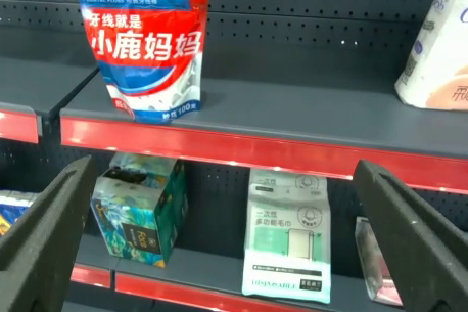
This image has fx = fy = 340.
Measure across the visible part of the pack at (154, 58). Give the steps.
Actual size ~ 13.4 cm
Endpoints: (96, 58), (201, 58)
Size in the image = 201 - 96 = 105 px
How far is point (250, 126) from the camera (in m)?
0.429
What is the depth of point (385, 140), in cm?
39.7
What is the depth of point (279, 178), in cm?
78.6
